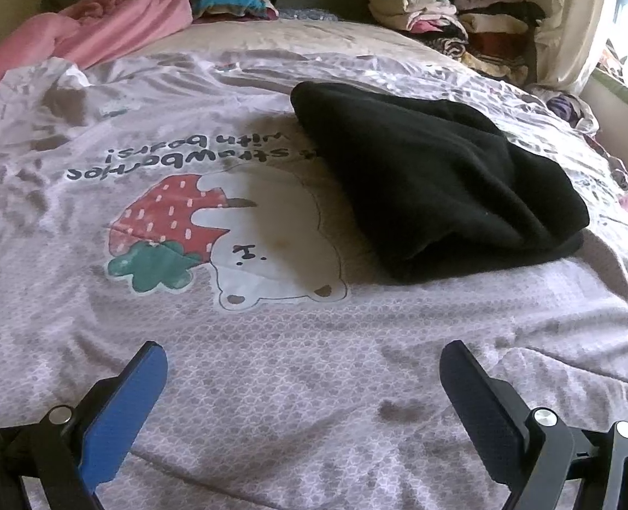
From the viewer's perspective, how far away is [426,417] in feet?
0.449

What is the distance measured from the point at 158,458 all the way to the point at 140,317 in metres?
0.076

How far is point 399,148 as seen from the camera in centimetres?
20.1

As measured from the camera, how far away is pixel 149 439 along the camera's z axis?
0.113 m

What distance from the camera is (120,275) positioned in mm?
178

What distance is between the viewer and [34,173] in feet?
0.764

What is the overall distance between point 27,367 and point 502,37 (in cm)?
217.5

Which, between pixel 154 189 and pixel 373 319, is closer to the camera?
pixel 373 319

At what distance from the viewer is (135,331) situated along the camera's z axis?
5.87 inches

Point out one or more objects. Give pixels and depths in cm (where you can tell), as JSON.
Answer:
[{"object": "folded black garment", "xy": [433, 179], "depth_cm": 18.7}, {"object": "pink blanket", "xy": [27, 42]}, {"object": "lilac quilt", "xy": [275, 431], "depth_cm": 12.5}]

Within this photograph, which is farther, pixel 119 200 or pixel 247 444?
pixel 119 200

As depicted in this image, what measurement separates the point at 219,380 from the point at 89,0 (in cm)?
153.7

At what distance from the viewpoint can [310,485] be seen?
0.112 metres

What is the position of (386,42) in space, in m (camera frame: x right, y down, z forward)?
(0.285, -0.811, 1.083)

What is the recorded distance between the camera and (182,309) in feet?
0.542

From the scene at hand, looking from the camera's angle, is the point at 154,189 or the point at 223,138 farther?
the point at 223,138

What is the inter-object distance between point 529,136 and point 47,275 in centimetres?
65.0

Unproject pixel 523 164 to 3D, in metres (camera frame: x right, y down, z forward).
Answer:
(0.164, -0.070, 0.219)
